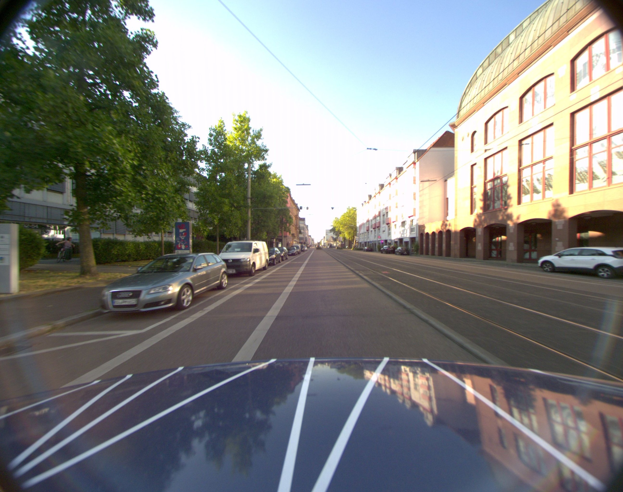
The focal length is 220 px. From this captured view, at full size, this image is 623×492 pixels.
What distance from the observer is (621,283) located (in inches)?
420

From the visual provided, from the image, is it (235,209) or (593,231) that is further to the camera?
(235,209)

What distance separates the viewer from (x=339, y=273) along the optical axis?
1537 centimetres

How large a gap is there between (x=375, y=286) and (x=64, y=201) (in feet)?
92.5

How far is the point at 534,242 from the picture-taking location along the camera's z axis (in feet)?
66.7

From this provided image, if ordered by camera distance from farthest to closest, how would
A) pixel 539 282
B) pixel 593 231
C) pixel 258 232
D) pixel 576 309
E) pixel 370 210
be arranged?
pixel 370 210 → pixel 258 232 → pixel 593 231 → pixel 539 282 → pixel 576 309

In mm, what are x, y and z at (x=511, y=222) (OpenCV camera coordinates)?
(17209, -2207, 18908)

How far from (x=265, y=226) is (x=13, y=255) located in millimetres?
26513

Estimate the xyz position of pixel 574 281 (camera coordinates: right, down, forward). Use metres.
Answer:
(16.03, 2.01, 13.40)

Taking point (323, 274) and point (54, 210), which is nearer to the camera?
point (323, 274)

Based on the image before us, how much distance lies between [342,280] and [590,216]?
15.9 metres

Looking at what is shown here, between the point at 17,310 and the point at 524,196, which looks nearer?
the point at 17,310

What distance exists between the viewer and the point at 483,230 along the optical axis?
22.1m

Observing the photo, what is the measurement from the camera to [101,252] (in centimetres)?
1371

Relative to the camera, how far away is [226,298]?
7.35m

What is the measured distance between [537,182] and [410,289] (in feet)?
54.6

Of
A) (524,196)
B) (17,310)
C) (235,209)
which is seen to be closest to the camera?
(17,310)

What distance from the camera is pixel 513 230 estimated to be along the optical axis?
1876cm

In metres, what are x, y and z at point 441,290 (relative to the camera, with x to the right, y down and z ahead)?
(5.47, 1.77, 9.26)

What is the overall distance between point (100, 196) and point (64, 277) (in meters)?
4.18

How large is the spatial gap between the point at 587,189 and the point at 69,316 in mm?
25305

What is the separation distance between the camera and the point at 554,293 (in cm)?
943

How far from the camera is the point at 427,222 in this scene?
3634 cm
